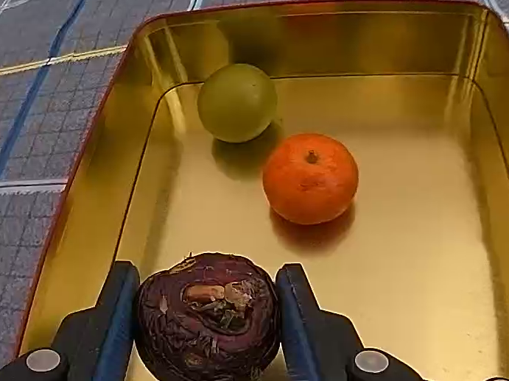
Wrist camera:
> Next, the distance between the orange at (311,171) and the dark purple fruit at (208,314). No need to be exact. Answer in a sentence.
The Euclidean distance from the orange at (311,171) to the dark purple fruit at (208,314) measures 9 cm.
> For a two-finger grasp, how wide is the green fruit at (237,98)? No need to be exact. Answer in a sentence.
Measured across, the green fruit at (237,98) comes to 4 cm.
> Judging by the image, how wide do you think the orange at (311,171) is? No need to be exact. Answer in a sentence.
The true width of the orange at (311,171) is 4 cm.
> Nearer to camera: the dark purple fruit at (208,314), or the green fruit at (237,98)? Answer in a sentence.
Between the dark purple fruit at (208,314) and the green fruit at (237,98), the lens is nearest to the dark purple fruit.
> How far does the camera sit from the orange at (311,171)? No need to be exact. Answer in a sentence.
The orange at (311,171) is at a depth of 17 cm.
